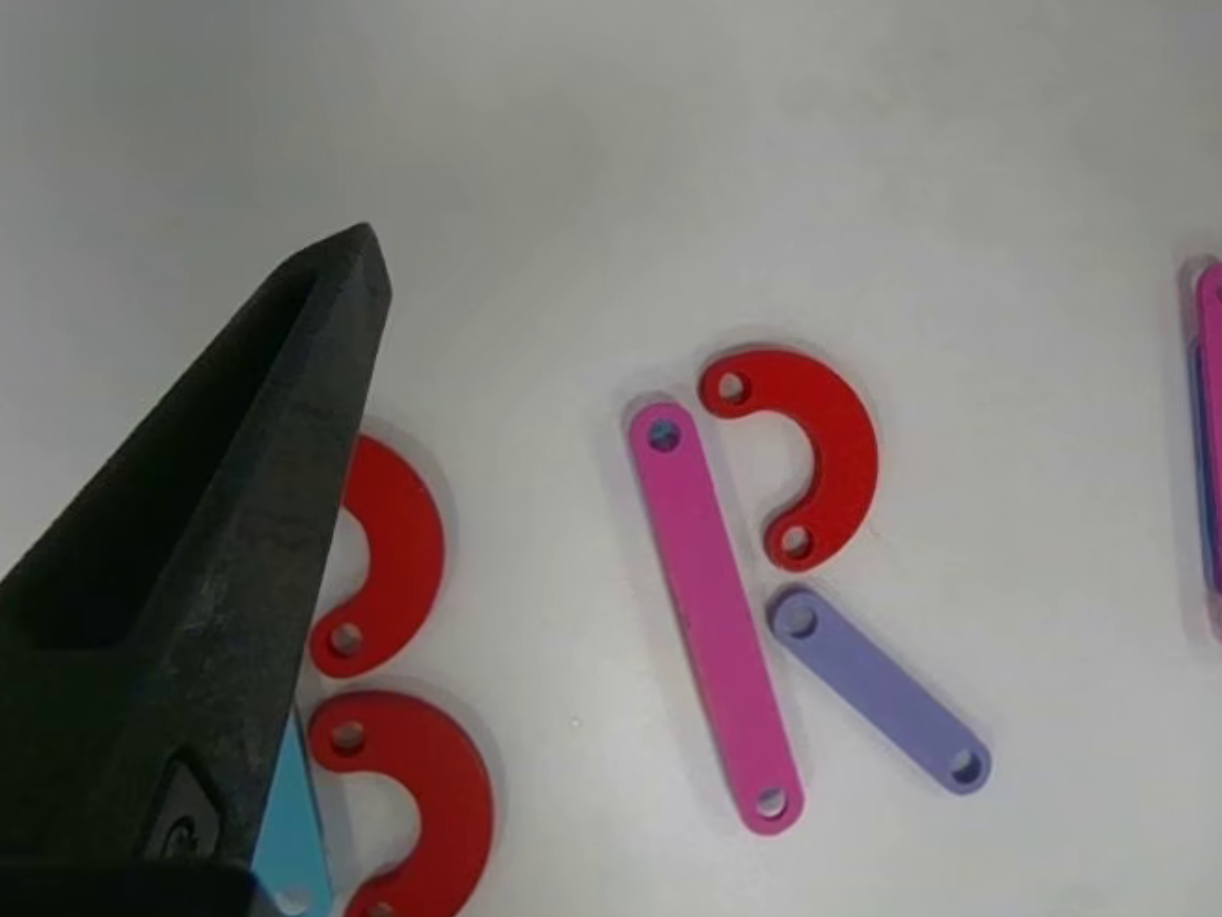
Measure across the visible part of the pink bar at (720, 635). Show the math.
Actual size ~ 13.2 cm
Edge pixels: (653, 405), (778, 831)
Size in pixels = sqrt((778 - 653)**2 + (831 - 405)**2) = 444 px
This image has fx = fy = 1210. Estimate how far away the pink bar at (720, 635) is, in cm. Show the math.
Distance = focal length * actual size / size in pixels = 1210 * 13.2 / 444 = 36.0 cm
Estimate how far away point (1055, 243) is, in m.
0.39
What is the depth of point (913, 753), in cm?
37.0
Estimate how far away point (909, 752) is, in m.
0.37
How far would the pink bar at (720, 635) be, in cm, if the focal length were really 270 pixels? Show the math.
Distance = focal length * actual size / size in pixels = 270 * 13.2 / 444 = 8.0 cm
